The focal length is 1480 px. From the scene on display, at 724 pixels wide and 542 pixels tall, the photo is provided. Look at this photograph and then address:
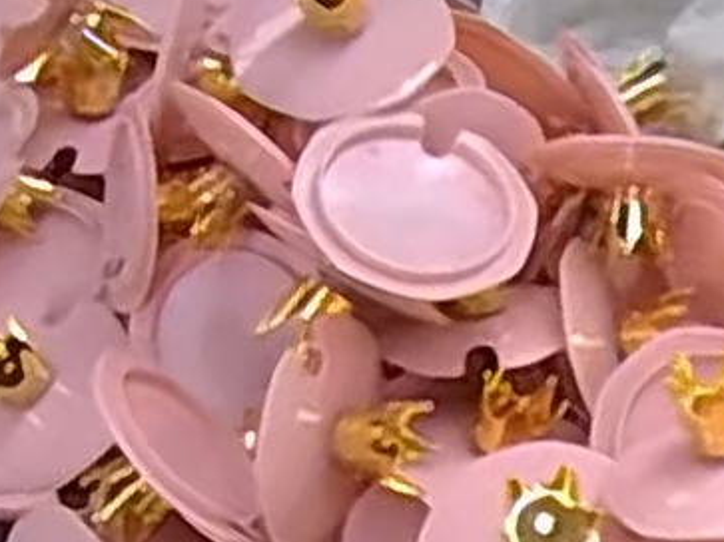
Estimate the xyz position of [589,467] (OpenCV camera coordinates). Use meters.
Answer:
(0.071, 0.061, 0.462)

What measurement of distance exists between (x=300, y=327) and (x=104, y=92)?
0.17 m

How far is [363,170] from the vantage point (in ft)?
1.56

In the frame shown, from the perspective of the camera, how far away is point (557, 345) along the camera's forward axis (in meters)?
0.50

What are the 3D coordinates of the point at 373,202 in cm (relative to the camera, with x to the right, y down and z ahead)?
(0.4, -2.2, 46.2)

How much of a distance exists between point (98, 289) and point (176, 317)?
54 millimetres

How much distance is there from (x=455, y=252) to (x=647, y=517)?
0.323 ft

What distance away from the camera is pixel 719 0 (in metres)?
0.68

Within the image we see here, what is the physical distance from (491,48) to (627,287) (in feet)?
0.34

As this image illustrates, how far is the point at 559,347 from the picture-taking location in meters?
0.50

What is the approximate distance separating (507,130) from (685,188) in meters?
0.06

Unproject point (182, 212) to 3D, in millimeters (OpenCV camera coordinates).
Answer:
(-63, -21, 522)

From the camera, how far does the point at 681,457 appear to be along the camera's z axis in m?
0.45

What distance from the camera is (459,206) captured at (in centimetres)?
47.0

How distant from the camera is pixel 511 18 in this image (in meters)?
0.72

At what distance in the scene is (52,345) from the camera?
55.3 cm

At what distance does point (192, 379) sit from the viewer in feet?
1.76
